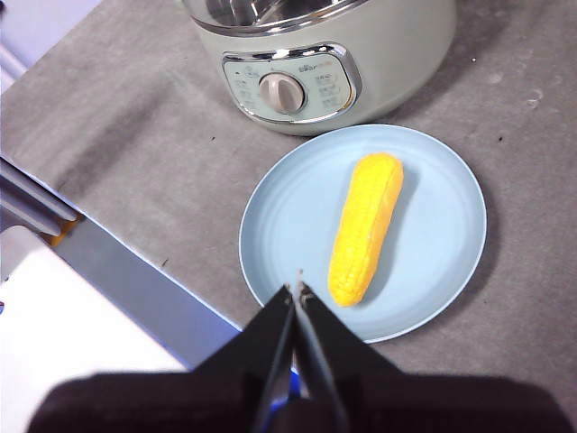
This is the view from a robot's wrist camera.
Is the breadth of the corn smaller than 3in? Format: JSON
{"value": true}
What's the overall length of the corn? Answer in inches. Format: JSON
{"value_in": 5}
Checking: how far is the corn from my camera right now? Answer in inches. Format: JSON
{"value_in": 13}
